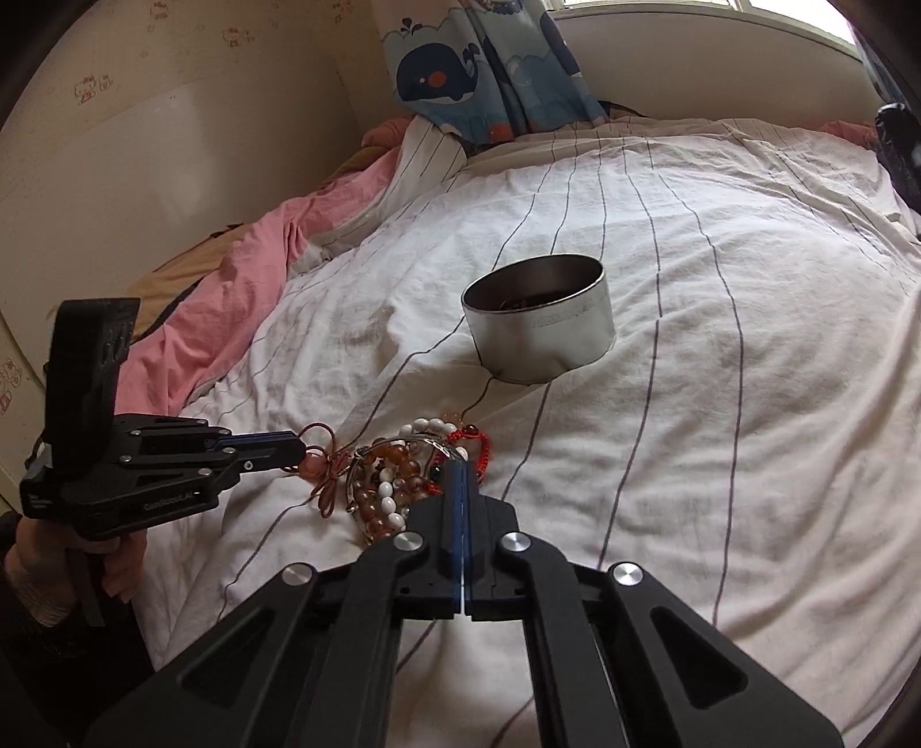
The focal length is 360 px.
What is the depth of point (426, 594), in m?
0.066
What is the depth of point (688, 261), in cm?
23.6
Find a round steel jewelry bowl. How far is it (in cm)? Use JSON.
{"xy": [539, 317], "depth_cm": 18.8}
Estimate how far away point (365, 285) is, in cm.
39.7
